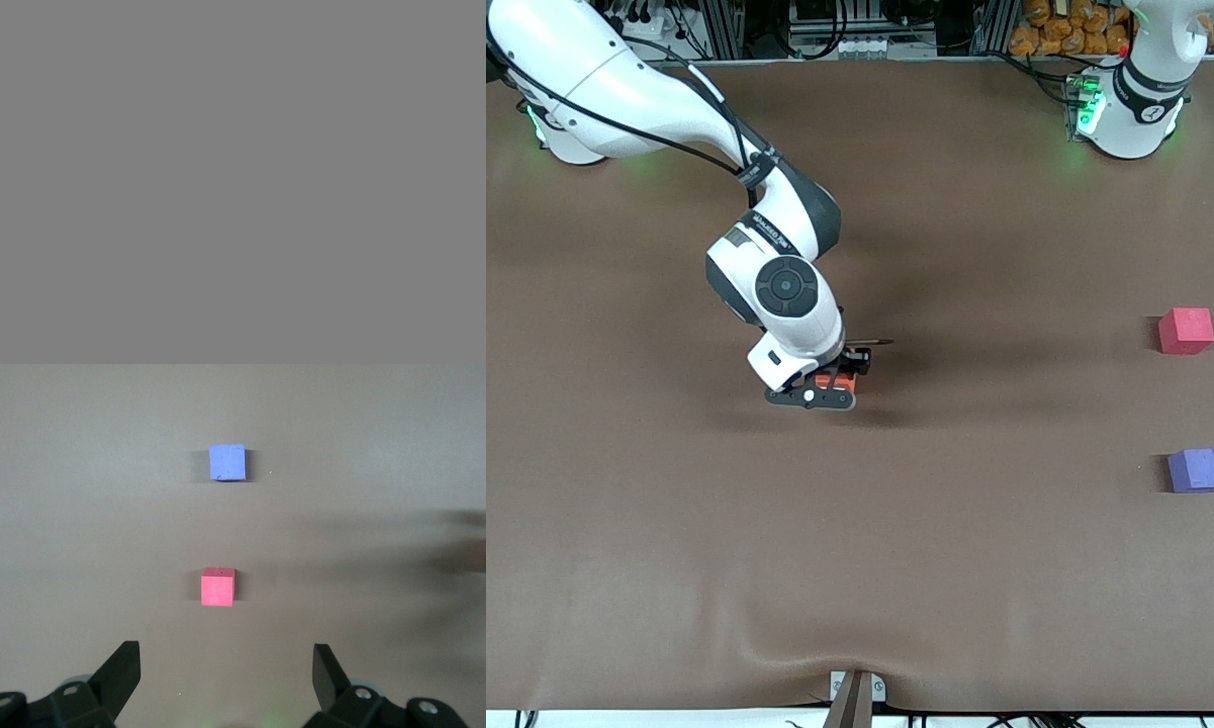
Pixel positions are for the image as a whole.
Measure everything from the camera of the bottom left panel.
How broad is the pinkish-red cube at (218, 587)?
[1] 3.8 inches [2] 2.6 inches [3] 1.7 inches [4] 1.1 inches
[2]
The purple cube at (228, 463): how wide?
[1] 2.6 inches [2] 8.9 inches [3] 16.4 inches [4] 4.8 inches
[1]
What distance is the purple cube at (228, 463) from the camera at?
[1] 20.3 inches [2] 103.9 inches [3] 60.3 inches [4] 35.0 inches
[1]
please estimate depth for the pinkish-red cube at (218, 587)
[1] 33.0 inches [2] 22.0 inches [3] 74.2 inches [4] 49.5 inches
[2]
